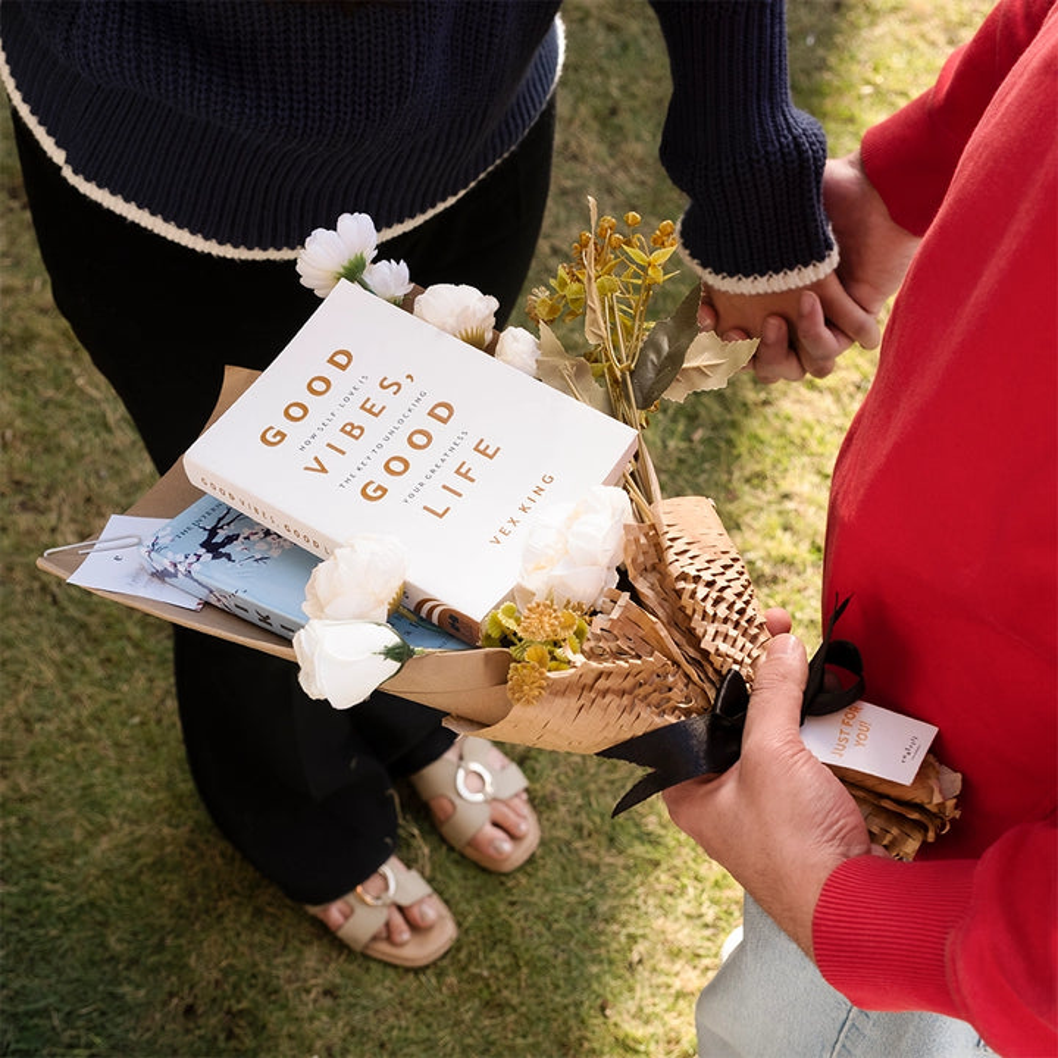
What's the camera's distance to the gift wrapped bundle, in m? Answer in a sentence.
The camera is 1.021 m from the gift wrapped bundle.
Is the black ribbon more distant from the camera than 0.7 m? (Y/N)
Y
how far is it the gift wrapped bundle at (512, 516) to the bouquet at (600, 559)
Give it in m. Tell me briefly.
0.067 m
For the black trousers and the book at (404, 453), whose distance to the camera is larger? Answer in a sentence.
The farther one is the black trousers.
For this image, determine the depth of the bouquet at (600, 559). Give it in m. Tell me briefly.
Maybe 0.981 m.
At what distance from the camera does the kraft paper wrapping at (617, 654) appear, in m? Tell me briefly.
1.012 m or so.
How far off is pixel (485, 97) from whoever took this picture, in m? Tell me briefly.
1.237 m or so.
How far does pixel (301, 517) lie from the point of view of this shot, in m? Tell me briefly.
Close to 1.018 m.
